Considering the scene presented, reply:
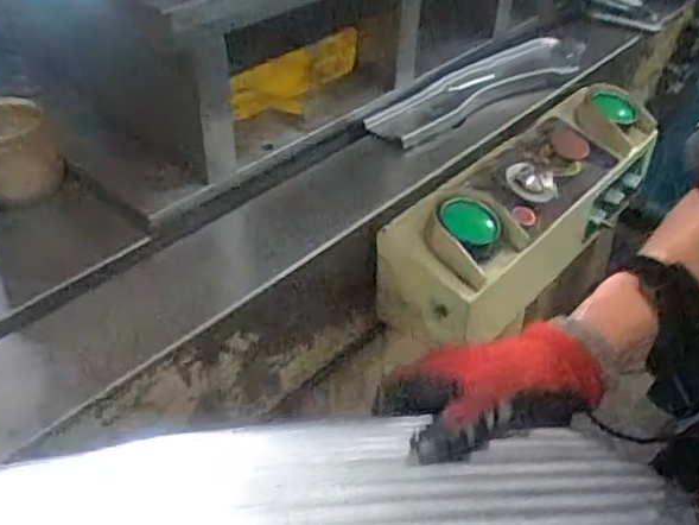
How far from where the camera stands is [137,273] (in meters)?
0.715

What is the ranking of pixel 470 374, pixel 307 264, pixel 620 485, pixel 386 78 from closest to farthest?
pixel 620 485 → pixel 470 374 → pixel 307 264 → pixel 386 78

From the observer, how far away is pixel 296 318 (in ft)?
2.537

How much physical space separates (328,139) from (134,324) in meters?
0.334

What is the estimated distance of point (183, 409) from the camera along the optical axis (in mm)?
681

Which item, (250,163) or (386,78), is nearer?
(250,163)

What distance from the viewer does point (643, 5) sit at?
1.217m

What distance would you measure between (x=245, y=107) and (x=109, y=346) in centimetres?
33.5

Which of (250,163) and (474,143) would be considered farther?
(474,143)

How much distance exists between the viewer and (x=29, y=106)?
2.473 feet

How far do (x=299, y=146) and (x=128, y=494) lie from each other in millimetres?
516

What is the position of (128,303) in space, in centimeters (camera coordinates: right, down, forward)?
(-21.4, 4.0, 69.5)

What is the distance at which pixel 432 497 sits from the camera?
0.338 metres

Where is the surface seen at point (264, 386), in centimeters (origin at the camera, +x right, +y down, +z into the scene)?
(-9.5, 13.8, 78.7)

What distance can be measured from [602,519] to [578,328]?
12.6 centimetres

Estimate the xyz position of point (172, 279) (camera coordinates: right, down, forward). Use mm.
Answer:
(-181, 18, 731)

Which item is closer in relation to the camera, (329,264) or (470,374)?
(470,374)

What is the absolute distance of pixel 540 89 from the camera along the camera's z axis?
3.387ft

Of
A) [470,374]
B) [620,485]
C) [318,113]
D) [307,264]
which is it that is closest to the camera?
[620,485]

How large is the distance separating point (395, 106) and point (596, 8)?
0.490 m

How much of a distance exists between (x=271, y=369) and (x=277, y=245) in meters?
0.140

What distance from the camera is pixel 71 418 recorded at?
592 millimetres

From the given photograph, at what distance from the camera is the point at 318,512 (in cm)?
32.9
